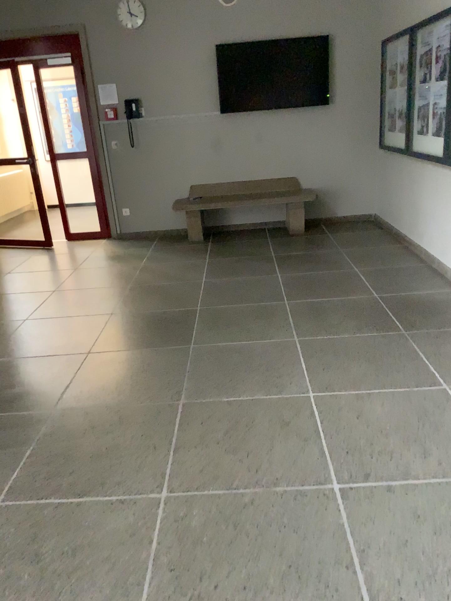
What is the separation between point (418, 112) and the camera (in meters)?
4.48

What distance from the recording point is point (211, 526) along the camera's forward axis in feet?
5.96

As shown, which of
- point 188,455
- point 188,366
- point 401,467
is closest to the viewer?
point 401,467

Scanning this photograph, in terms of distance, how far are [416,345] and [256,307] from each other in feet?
4.07

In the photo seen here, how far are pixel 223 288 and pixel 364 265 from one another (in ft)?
4.41

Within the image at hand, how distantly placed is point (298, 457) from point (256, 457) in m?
0.18

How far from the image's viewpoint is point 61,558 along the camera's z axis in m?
1.74

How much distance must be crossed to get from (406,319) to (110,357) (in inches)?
78.7

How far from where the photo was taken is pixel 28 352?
134 inches

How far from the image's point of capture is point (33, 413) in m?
2.66

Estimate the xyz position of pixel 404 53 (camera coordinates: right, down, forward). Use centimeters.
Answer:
(166, -223, 462)

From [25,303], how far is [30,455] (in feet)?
7.59

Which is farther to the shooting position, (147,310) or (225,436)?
(147,310)

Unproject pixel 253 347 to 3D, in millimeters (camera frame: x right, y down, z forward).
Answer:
(187, 344, 3197)

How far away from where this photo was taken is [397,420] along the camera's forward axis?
2.33m

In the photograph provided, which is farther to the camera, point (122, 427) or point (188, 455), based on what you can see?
point (122, 427)

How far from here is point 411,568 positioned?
62.8 inches

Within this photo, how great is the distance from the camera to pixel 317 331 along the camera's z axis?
3.35m

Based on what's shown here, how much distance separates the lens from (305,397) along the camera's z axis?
260 centimetres

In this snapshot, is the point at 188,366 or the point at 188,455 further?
the point at 188,366

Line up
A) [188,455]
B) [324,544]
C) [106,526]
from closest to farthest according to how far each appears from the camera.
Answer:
[324,544]
[106,526]
[188,455]

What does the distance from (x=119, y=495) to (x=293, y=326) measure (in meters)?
1.80

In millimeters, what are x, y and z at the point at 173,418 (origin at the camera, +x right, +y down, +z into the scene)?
(-255, 624, 2508)
